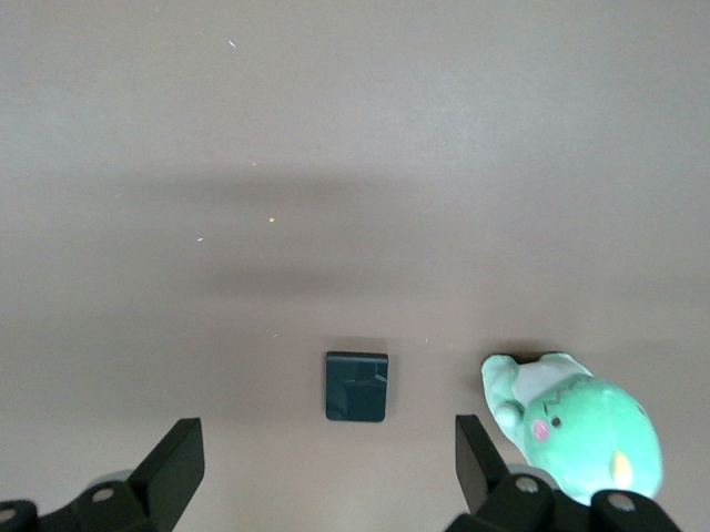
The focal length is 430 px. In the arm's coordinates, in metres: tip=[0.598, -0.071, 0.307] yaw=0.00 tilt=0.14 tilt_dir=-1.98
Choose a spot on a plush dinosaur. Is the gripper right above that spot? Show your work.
Plush dinosaur: pixel (575, 426)
Going straight down, the gripper lands at: (360, 252)
Gap right in the image: about 0.175 m
Gap up in the image: about -0.106 m
Image right, in the arm's axes = (cos(yaw), sin(yaw)) = (cos(0.00), sin(0.00)) = (1.000, 0.000)
Image up, in the arm's axes = (-sin(yaw), cos(yaw)) = (0.000, 1.000)
Move = gap right * image right + gap up * image up = 0.175 * (1.000, 0.000) + (-0.106) * (0.000, 1.000) = (0.175, -0.106) m
Target = tip + move = (0.598, -0.071) + (0.175, -0.106) = (0.773, -0.177) m
Length of the move = sqrt(0.175^2 + (-0.106)^2) = 0.205 m
Lined up (within 0.02 m)? 0.205 >= 0.02, so no
